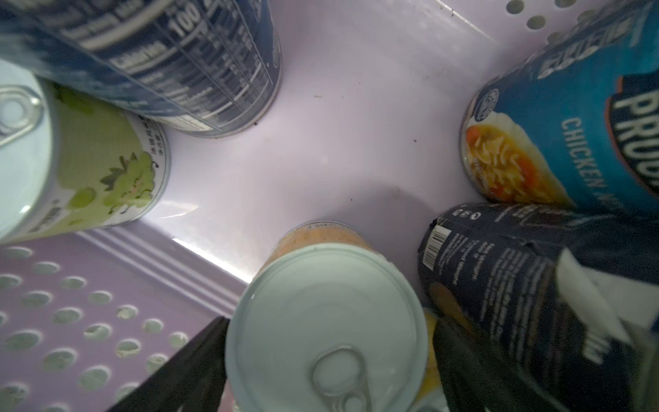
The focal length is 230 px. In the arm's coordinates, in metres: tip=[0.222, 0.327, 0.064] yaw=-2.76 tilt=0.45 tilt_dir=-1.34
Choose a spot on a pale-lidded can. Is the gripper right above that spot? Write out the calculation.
Pale-lidded can: pixel (326, 320)
Where the gripper would land: (332, 332)
Offset right in the image ~ -0.003 m
Offset up in the image ~ 0.012 m
Image right, in the arm's axes = (cos(yaw), sin(yaw)) = (cos(-2.76), sin(-2.76)) = (-0.928, -0.372)
Image up, in the arm's axes = (-sin(yaw), cos(yaw)) = (0.372, -0.928)
Move = offset right * image right + offset up * image up = -0.003 * (-0.928, -0.372) + 0.012 * (0.372, -0.928) = (0.007, -0.010) m
Goal = tip + move = (0.222, 0.327) + (0.007, -0.010) = (0.229, 0.317) m
Distance to move = sqrt(0.007**2 + (-0.010)**2) = 0.012 m
Lined up (within 0.02 m)? 0.012 < 0.02, so yes
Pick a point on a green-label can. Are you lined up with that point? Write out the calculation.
Green-label can: pixel (99, 178)
Where the gripper would land: (332, 332)
Offset right in the image ~ -0.092 m
Offset up in the image ~ 0.058 m
Image right, in the arm's axes = (cos(yaw), sin(yaw)) = (cos(-2.76), sin(-2.76)) = (-0.928, -0.372)
Image up, in the arm's axes = (-sin(yaw), cos(yaw)) = (0.372, -0.928)
Move = offset right * image right + offset up * image up = -0.092 * (-0.928, -0.372) + 0.058 * (0.372, -0.928) = (0.107, -0.020) m
Goal = tip + move = (0.222, 0.327) + (0.107, -0.020) = (0.329, 0.307) m
Distance to move = sqrt(0.107**2 + (-0.020)**2) = 0.109 m
Lined up (within 0.02 m)? 0.109 >= 0.02, so no
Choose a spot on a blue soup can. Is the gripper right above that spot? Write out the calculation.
Blue soup can: pixel (552, 142)
Where the gripper would land: (332, 332)
Offset right in the image ~ 0.080 m
Offset up in the image ~ 0.070 m
Image right, in the arm's axes = (cos(yaw), sin(yaw)) = (cos(-2.76), sin(-2.76)) = (-0.928, -0.372)
Image up, in the arm's axes = (-sin(yaw), cos(yaw)) = (0.372, -0.928)
Move = offset right * image right + offset up * image up = 0.080 * (-0.928, -0.372) + 0.070 * (0.372, -0.928) = (-0.048, -0.095) m
Goal = tip + move = (0.222, 0.327) + (-0.048, -0.095) = (0.174, 0.232) m
Distance to move = sqrt((-0.048)**2 + (-0.095)**2) = 0.106 m
Lined up (within 0.02 m)? 0.106 >= 0.02, so no
